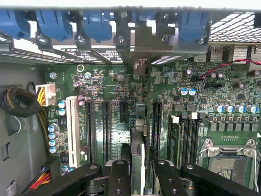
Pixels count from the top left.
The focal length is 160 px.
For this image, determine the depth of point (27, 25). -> 7.5 cm, roughly.
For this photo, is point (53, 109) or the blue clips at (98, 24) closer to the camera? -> The blue clips at (98, 24) sits closer.
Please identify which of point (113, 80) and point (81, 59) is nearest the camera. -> Point (81, 59) is nearer.
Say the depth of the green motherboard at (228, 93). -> 19.6 cm, roughly.
